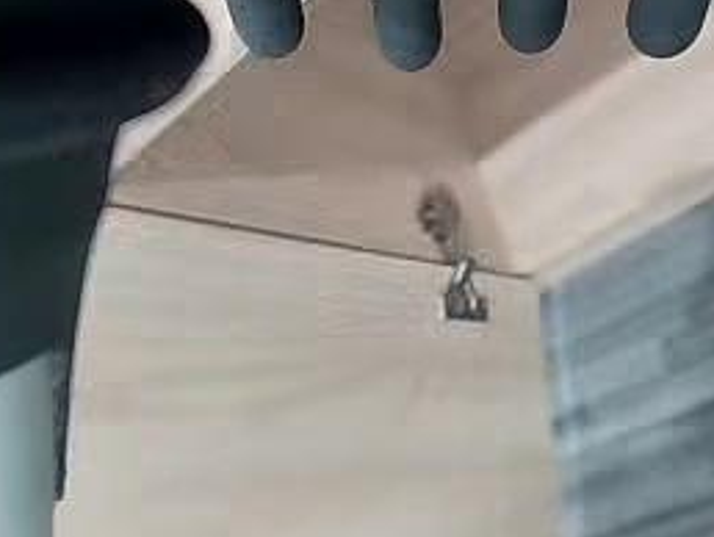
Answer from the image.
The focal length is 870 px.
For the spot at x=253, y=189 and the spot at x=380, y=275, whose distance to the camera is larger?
spot at x=380, y=275
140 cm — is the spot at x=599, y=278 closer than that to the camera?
Yes.
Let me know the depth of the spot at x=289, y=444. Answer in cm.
47.7
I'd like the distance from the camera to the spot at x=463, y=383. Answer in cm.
64.0
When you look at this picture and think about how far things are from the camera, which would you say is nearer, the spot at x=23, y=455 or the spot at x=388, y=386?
spot at x=23, y=455
